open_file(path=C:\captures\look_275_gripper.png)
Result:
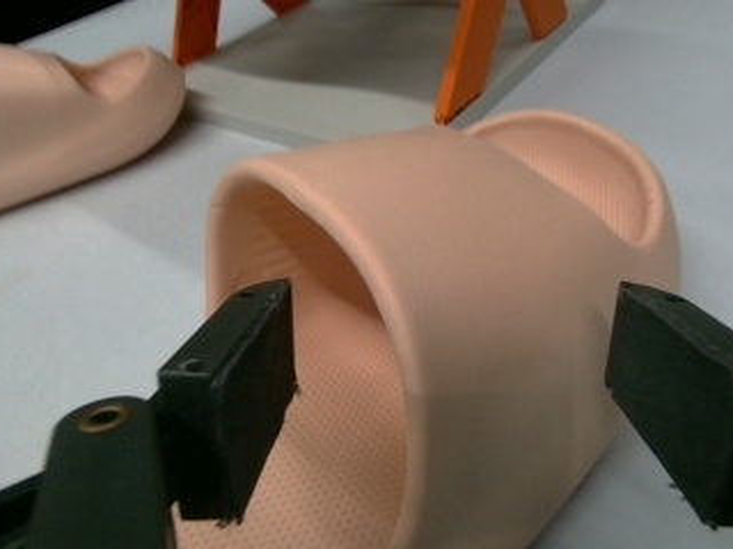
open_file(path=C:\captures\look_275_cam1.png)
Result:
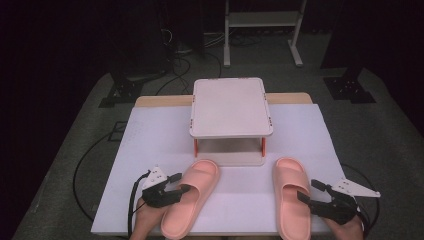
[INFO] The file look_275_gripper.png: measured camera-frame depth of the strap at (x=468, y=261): 96 mm
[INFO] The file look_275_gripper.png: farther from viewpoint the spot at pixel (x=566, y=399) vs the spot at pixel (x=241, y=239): the spot at pixel (x=241, y=239)
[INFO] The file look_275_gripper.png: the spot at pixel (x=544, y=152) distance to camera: 177 mm
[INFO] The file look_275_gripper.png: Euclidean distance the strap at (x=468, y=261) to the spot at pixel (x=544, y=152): 102 mm
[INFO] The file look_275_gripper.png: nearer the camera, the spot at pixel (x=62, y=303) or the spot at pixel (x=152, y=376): the spot at pixel (x=152, y=376)
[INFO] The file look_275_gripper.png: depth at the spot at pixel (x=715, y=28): 289 mm
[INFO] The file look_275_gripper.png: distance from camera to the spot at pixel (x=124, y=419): 64 mm
